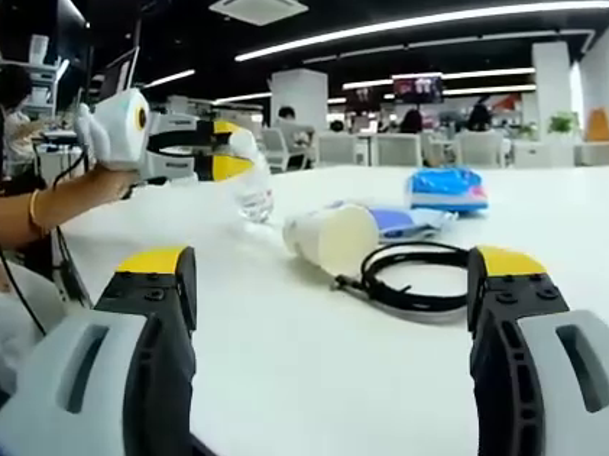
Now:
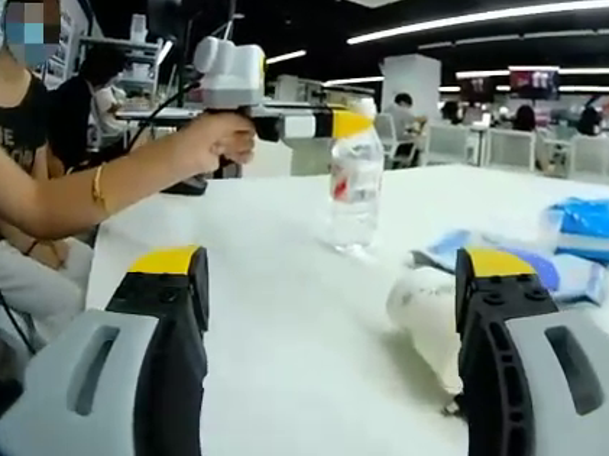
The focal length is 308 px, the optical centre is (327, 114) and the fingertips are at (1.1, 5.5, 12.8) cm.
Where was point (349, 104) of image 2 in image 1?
[239, 122]
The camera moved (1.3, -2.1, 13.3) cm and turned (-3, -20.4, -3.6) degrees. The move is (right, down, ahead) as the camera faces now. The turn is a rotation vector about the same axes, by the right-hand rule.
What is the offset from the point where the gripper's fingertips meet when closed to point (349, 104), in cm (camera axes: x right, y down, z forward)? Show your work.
Same point in image 1: (239, 122)
Lens distortion: small
Without the rotation = (239, 122) rotated by (3, 20.4, 3.6) degrees = (351, 104)
Parallax in x = 351 - 349 = 2 px, too small to triangulate
Depth ≈ 35.5 cm
Right of the camera = (x - centre x) * depth / focal length = (349 - 327) * 35.5 / 308 = 2.5 cm
Down from the camera = (y - centre y) * depth / focal length = (104 - 114) * 35.5 / 308 = -1.2 cm
Offset = (right, down, depth) - fingertips = (2.5, -1.2, 35.5) - (1.1, 5.5, 12.8) = (1.4, -6.7, 22.7) cm
Between the fingers? no
